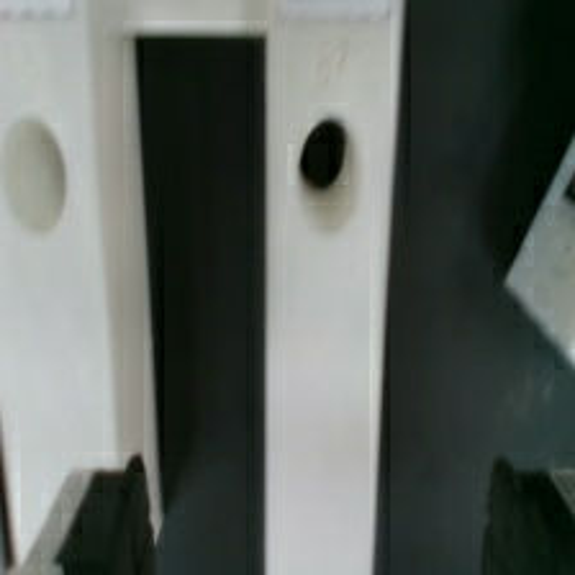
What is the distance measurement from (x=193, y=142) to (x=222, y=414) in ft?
0.172

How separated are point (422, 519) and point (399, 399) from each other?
0.095ft

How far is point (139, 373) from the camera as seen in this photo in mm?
126

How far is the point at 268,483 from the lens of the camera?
112 mm

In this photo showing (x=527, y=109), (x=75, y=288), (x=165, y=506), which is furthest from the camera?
(x=165, y=506)

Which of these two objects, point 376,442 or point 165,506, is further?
point 165,506

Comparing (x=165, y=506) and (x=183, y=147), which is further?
(x=165, y=506)

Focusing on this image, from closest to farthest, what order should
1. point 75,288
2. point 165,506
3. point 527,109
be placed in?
1. point 75,288
2. point 527,109
3. point 165,506

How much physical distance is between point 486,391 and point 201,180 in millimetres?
104

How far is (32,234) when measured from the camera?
0.334 ft

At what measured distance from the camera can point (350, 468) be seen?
111mm

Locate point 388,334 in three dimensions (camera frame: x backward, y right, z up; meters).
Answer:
(-0.136, 0.033, -0.010)

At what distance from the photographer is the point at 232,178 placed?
0.416ft

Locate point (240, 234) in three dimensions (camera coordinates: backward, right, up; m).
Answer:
(-0.130, -0.017, 0.009)

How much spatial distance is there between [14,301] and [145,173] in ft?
0.132

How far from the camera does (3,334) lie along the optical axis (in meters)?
0.106

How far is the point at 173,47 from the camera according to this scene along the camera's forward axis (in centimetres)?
12.0

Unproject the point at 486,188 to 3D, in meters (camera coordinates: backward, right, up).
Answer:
(-0.129, 0.062, 0.017)

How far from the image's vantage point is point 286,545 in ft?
0.376

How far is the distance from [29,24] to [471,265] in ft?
0.425

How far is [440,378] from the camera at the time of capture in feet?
0.458

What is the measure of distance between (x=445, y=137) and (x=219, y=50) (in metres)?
0.070
